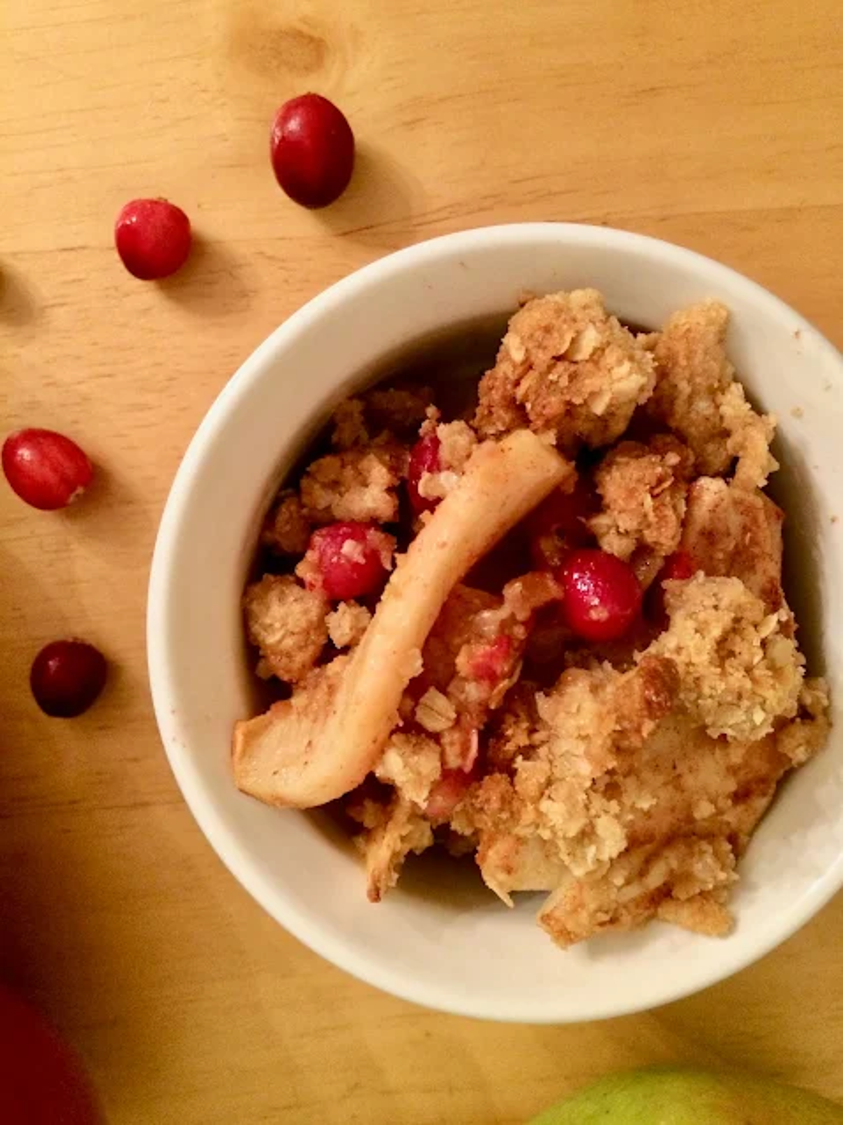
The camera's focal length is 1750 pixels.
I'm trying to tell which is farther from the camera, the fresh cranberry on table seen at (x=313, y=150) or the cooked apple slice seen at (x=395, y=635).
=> The fresh cranberry on table
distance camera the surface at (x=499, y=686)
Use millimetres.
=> 233 millimeters
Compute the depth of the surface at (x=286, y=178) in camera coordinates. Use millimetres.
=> 267 millimeters
